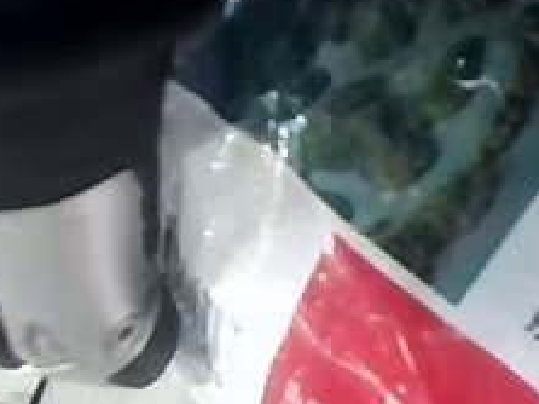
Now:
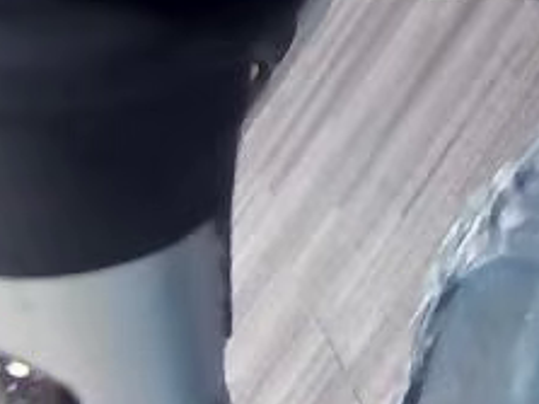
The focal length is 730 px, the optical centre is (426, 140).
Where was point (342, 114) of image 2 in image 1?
hidden
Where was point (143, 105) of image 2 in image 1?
on the gripper
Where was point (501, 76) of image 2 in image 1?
out of view
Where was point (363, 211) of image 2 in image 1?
out of view
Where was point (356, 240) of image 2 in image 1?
out of view
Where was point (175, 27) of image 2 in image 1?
on the gripper
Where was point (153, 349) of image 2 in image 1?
on the gripper
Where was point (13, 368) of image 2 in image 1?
on the gripper
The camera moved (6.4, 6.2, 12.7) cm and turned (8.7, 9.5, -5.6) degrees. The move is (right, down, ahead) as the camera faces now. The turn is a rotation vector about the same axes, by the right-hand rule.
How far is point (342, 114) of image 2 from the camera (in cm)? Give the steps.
Same point in image 1: hidden, so can't triangulate
Estimated depth ≈ 103.8 cm
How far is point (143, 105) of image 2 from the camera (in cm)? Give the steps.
Same point in image 1: it moves with the camera, so can't triangulate
Estimated depth ≈ 5.1 cm
